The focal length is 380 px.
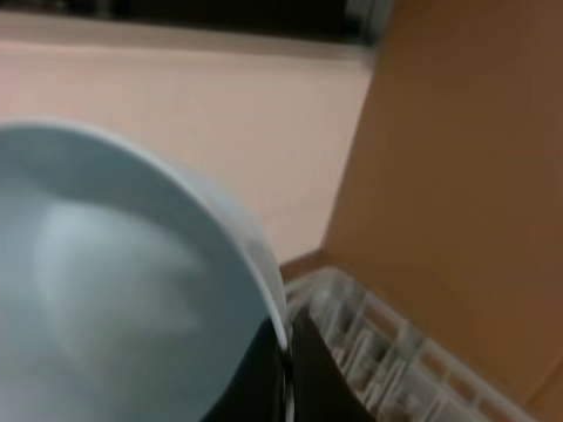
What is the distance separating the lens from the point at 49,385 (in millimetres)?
132

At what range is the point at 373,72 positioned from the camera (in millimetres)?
594

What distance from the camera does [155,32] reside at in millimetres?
378

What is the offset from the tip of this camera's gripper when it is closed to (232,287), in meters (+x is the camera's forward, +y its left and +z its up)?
(0.040, 0.016, 0.007)

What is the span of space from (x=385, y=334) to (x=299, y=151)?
0.290m

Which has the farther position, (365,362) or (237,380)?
(365,362)

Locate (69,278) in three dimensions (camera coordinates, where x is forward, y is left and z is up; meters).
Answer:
(0.138, 0.077, -0.025)

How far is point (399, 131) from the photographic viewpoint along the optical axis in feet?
1.912

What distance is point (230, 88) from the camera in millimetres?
451

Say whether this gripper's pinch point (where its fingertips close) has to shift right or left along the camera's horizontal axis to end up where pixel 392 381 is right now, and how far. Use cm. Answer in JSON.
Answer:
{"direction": "right", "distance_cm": 14.4}

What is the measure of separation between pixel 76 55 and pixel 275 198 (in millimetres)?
341

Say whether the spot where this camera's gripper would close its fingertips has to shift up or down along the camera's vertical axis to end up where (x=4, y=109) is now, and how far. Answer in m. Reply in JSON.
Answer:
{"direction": "up", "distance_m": 0.118}

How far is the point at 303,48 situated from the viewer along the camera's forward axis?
50.3cm

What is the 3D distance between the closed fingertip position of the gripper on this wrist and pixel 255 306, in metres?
0.037

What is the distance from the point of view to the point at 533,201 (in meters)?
0.474

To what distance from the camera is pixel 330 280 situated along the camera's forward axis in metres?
0.560

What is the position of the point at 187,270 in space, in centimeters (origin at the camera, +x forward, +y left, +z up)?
(13.9, 3.5, -2.2)

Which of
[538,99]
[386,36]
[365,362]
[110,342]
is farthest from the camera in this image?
[386,36]

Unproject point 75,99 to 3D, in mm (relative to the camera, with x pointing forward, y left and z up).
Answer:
(341, 187, 102)

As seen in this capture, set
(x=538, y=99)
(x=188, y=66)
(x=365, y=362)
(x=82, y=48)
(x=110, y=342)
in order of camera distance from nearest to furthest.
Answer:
(x=110, y=342) → (x=82, y=48) → (x=188, y=66) → (x=538, y=99) → (x=365, y=362)

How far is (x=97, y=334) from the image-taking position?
0.464ft

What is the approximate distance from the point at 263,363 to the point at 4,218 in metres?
0.105

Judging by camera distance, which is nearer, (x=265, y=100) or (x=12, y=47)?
(x=12, y=47)

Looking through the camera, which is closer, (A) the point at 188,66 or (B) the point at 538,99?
(A) the point at 188,66

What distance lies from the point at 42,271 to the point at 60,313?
1.7 cm

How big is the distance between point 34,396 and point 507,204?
0.533m

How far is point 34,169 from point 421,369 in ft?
1.627
